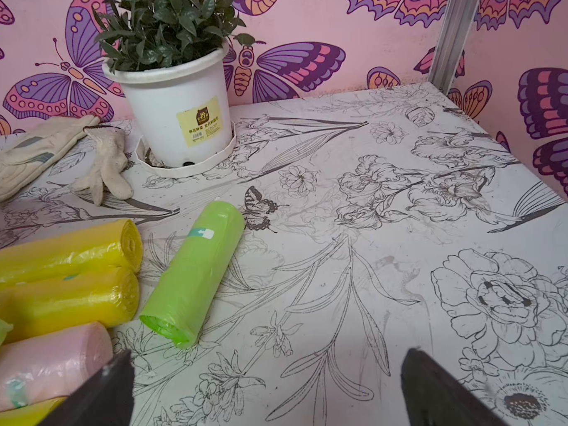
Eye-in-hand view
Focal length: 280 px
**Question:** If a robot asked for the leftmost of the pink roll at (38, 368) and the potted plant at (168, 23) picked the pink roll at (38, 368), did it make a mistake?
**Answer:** no

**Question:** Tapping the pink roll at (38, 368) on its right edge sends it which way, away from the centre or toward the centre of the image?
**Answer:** away from the centre

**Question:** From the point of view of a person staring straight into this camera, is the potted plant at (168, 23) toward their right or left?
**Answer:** right

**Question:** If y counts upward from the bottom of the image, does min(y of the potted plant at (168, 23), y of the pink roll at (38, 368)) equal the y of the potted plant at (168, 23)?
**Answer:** no

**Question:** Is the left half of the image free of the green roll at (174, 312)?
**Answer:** no

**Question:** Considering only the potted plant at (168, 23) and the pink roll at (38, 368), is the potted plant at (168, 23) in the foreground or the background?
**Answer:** the background

